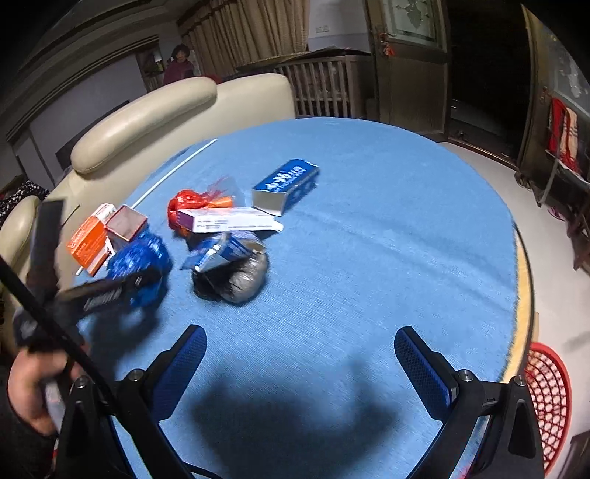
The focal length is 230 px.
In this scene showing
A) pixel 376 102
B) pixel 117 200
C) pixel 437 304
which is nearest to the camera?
pixel 437 304

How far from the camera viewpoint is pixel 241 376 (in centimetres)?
17.8

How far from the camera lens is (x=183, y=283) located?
0.854 feet

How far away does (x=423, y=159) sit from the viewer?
14.65 inches

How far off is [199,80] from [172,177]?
0.364 meters

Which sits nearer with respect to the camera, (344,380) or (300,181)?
(344,380)

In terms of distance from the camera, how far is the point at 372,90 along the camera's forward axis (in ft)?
5.216

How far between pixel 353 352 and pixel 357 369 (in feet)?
0.052

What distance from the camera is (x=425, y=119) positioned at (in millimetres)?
1546

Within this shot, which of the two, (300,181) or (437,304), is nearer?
(437,304)

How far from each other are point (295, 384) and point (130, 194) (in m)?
0.669

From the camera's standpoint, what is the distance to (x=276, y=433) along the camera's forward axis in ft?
0.465

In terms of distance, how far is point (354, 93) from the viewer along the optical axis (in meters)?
1.547

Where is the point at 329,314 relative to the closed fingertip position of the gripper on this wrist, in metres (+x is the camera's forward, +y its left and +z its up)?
(0.077, -0.028, -0.014)

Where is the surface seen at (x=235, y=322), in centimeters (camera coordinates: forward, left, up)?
(21.6, 6.3, -6.3)

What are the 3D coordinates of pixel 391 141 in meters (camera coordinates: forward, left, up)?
(0.438, -0.212, 0.270)

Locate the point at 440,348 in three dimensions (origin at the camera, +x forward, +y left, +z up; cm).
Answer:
(16.2, -12.6, -7.9)

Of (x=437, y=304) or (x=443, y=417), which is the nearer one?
(x=443, y=417)

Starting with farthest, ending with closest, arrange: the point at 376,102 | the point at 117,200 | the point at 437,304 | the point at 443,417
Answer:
the point at 376,102 → the point at 117,200 → the point at 437,304 → the point at 443,417

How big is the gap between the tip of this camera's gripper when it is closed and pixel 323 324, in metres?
0.078

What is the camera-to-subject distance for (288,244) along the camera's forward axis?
0.273 meters

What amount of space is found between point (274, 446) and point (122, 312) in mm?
261

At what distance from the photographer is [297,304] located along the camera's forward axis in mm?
219

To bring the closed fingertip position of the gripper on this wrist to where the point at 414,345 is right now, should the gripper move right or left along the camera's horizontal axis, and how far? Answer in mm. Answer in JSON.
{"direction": "right", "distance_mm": 50}

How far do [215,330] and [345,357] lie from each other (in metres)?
0.129

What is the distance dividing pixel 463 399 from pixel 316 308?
0.167 meters

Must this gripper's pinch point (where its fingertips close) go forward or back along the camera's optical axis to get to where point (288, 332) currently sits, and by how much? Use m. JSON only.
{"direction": "forward", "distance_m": 0.072}
